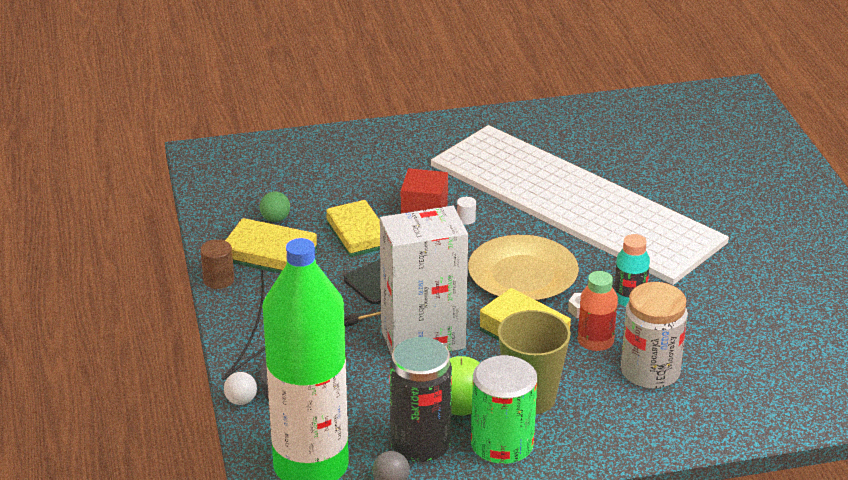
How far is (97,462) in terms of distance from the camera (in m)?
3.164

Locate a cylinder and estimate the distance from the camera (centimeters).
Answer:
(466, 210), 234.4 centimeters

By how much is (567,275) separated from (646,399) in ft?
0.822

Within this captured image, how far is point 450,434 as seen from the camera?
1.970m

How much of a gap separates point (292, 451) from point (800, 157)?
99.8 centimetres

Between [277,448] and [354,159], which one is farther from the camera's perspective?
[354,159]

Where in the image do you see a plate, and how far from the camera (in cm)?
[523, 266], 227.1 cm

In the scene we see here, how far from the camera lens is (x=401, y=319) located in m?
2.078

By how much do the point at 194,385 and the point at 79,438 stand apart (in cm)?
25.6

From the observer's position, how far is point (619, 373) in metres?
2.096

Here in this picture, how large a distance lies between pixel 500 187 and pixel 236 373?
556mm

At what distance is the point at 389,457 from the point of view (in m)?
1.908

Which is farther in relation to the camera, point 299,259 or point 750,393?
point 750,393

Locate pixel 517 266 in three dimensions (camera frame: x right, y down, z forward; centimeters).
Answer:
(12.6, 3.6, 227.1)

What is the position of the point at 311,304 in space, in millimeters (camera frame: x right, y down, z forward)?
(-120, 69, 1791)

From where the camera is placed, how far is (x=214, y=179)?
244.9 centimetres

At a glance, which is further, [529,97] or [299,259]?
[529,97]

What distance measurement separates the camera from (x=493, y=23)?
457.6 cm

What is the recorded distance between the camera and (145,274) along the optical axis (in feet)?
11.956
